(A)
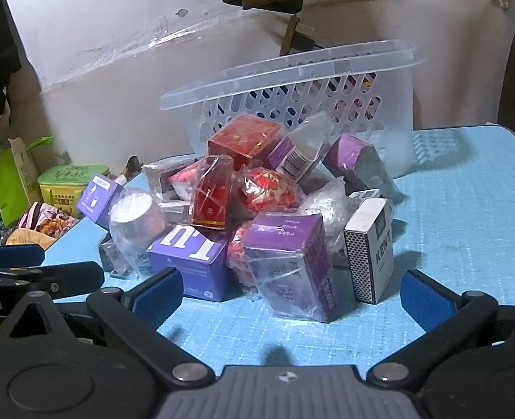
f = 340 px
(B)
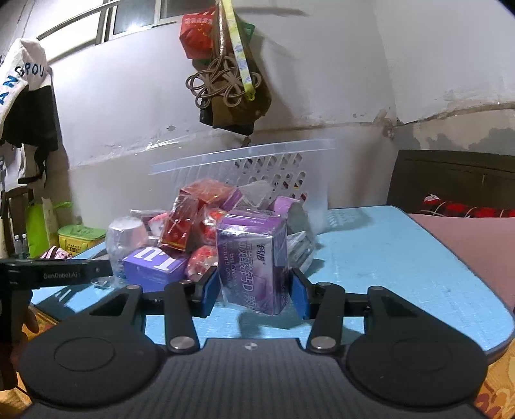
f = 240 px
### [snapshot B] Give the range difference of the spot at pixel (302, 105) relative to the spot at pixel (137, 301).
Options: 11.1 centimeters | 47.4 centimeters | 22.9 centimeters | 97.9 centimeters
97.9 centimeters

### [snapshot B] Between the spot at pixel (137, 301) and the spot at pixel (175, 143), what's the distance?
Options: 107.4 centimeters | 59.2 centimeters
107.4 centimeters

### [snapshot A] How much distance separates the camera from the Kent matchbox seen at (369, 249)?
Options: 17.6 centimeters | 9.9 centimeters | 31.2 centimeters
17.6 centimeters

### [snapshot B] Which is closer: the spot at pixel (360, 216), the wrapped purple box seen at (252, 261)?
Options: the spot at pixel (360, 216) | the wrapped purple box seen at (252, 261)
the wrapped purple box seen at (252, 261)

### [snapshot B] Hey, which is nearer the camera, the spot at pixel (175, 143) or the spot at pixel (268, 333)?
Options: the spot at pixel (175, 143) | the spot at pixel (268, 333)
the spot at pixel (268, 333)

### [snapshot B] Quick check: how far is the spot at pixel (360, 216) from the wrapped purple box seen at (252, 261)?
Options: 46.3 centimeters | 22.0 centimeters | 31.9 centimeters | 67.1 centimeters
31.9 centimeters

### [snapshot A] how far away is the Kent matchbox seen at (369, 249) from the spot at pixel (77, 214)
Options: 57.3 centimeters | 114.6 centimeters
114.6 centimeters

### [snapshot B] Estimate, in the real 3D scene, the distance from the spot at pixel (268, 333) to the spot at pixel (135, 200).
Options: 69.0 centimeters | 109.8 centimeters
109.8 centimeters

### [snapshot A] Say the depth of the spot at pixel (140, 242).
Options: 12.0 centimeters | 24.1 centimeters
24.1 centimeters

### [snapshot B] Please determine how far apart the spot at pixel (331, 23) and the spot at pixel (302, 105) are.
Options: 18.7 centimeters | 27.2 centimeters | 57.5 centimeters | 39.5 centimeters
57.5 centimeters

